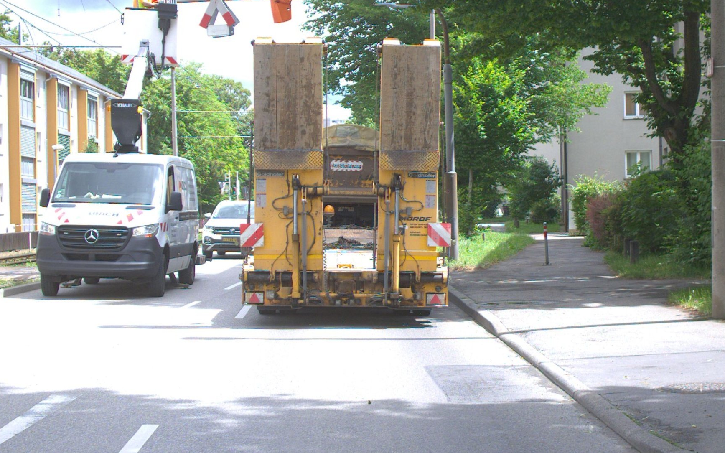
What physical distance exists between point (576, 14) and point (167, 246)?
7.62 m

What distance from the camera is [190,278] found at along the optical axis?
2497 centimetres

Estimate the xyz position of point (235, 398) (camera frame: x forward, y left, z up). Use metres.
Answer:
(11.29, 1.00, -1.35)

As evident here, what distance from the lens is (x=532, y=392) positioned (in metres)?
11.7

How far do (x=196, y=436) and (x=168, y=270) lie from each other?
12937 mm

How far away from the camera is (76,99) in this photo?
74.3m

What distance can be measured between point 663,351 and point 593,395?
281 cm

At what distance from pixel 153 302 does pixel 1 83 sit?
42.1 meters

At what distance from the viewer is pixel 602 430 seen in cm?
983

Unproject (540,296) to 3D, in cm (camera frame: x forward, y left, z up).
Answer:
(2122, -264, -104)

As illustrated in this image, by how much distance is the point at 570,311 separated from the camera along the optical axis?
1852 centimetres

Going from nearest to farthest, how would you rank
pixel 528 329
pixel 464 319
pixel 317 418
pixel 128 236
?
pixel 317 418, pixel 528 329, pixel 464 319, pixel 128 236

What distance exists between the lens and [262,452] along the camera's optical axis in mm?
8876

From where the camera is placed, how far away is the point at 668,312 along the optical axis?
58.2 feet

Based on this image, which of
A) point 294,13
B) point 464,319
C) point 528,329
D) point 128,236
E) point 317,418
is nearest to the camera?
point 317,418

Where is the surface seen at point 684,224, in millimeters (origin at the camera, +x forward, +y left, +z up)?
(29000, -6519, 43)

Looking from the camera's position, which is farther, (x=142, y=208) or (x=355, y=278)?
(x=142, y=208)

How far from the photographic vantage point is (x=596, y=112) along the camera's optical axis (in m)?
54.9

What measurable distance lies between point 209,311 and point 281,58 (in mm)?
4563

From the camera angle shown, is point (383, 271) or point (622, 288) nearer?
point (383, 271)

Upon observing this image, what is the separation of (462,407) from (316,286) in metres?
6.21

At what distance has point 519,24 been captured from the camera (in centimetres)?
2340
